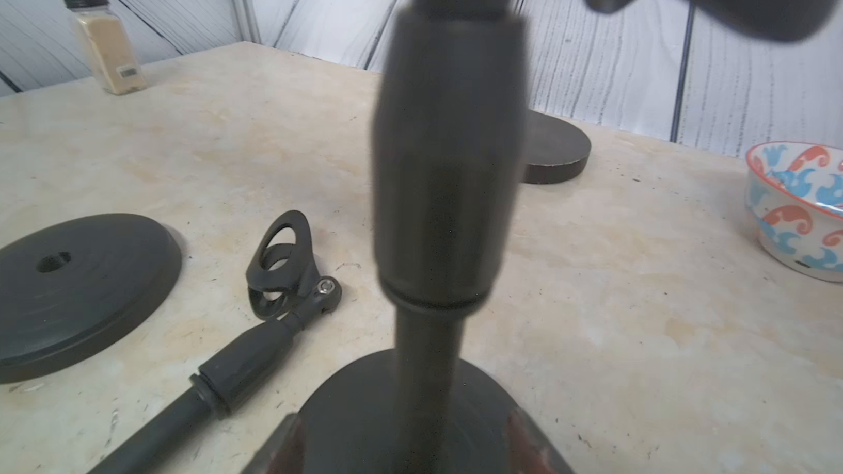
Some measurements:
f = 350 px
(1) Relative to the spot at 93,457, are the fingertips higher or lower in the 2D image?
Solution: higher
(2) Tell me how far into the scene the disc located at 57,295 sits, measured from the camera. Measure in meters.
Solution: 0.186 m
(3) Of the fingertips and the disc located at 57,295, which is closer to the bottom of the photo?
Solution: the fingertips
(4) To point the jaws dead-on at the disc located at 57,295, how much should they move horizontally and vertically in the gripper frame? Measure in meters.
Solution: 0.190 m left, 0.029 m down
